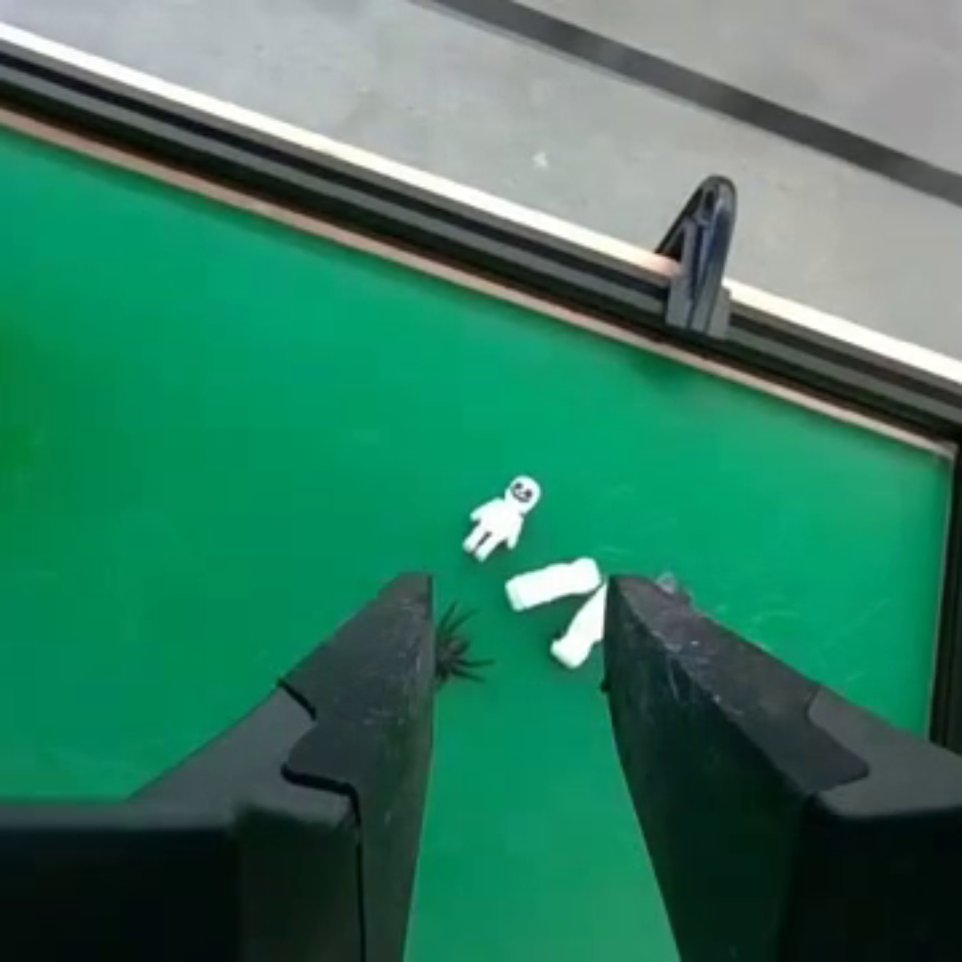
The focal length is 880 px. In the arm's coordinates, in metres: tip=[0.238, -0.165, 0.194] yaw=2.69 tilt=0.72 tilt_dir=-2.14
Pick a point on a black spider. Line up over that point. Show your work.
Black spider: pixel (458, 666)
Where the gripper would land: (432, 733)
Offset right in the image ≈ 0.009 m
Offset up in the image ≈ 0.023 m
Image right, in the arm's axes = (cos(yaw), sin(yaw)) = (cos(2.69), sin(2.69)) = (-0.900, 0.436)
Image up, in the arm's axes = (-sin(yaw), cos(yaw)) = (-0.436, -0.900)
Move = offset right × image right + offset up × image up = 0.009 × (-0.900, 0.436) + 0.023 × (-0.436, -0.900) = (-0.018, -0.017) m
New position = tip + move = (0.238, -0.165) + (-0.018, -0.017) = (0.220, -0.182) m
Length of the move = √((-0.018)² + (-0.017)²) = 0.025 m
Lined up before moving (within 0.02 m)? 0.025 ≥ 0.02, so no
